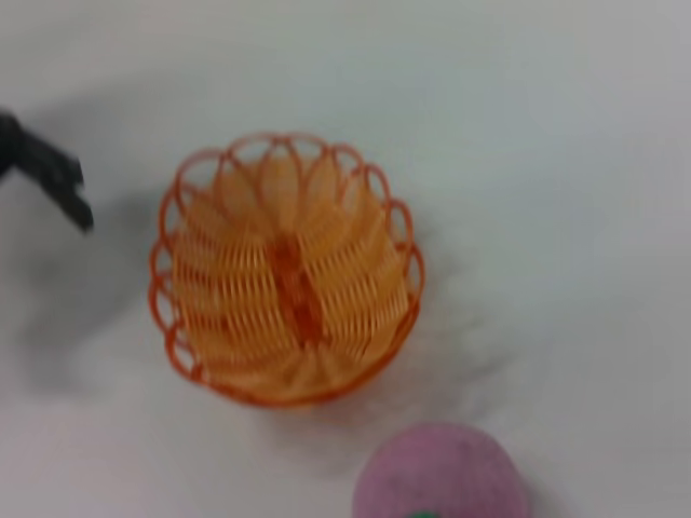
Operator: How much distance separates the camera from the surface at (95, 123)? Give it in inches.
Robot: 18.5 in
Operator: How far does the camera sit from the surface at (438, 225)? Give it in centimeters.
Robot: 35.9 cm
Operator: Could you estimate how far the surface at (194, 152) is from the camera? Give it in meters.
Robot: 0.432 m
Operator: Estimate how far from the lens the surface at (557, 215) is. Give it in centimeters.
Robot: 35.0 cm
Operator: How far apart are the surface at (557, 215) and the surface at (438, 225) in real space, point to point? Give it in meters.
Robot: 0.063 m
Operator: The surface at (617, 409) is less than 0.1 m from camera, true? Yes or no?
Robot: no
